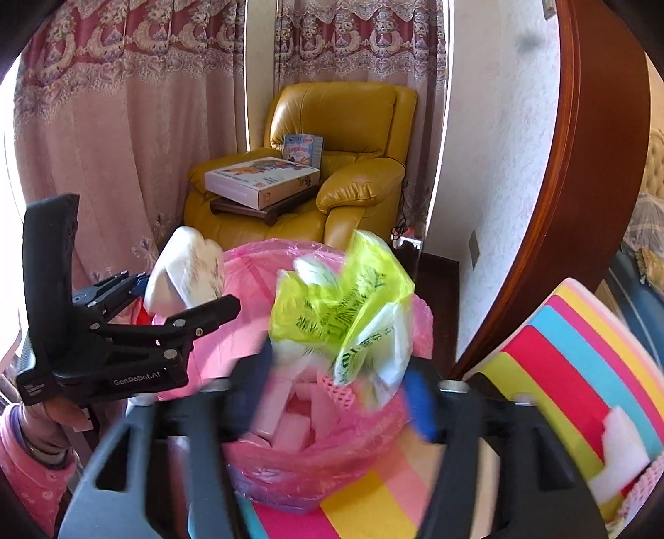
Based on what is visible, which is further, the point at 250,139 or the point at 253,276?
the point at 250,139

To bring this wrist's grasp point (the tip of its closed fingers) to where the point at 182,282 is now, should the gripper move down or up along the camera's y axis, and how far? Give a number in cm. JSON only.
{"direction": "up", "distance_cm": 3.1}

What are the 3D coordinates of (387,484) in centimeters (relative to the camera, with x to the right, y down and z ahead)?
(3.7, 14.5, 13.0)

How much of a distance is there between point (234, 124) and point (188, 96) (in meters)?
0.331

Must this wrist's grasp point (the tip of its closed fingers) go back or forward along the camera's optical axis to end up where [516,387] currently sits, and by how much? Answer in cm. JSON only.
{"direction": "forward", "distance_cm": 4.9}

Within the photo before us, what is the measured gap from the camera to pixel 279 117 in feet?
4.034

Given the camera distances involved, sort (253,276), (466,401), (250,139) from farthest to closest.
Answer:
(250,139) → (253,276) → (466,401)

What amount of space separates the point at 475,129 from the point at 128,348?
1389 mm

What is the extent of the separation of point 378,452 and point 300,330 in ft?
0.315

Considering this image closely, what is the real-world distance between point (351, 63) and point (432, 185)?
3.027 ft

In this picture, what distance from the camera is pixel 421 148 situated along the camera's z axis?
1.287m

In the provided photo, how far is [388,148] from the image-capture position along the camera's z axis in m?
1.136

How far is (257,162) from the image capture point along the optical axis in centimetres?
101.4

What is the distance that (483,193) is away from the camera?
1.074m

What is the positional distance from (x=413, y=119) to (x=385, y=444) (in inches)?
56.48

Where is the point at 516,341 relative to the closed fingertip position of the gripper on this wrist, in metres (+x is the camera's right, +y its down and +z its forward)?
(0.197, 0.037, 0.093)

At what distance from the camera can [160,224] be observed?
0.998m

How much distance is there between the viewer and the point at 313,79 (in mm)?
1297

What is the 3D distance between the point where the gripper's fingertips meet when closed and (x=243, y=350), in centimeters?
21.9

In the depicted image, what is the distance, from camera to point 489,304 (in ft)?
2.237

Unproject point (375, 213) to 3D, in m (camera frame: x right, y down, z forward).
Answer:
(0.137, -0.202, 0.826)

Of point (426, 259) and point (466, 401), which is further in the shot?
point (426, 259)

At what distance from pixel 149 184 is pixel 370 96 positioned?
1123 millimetres

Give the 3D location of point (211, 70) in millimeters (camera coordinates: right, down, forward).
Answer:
(-622, -1035, 880)

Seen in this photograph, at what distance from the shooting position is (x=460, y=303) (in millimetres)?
1111

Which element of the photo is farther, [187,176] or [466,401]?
[187,176]

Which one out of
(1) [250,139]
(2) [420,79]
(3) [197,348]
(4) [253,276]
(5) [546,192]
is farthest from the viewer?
(1) [250,139]
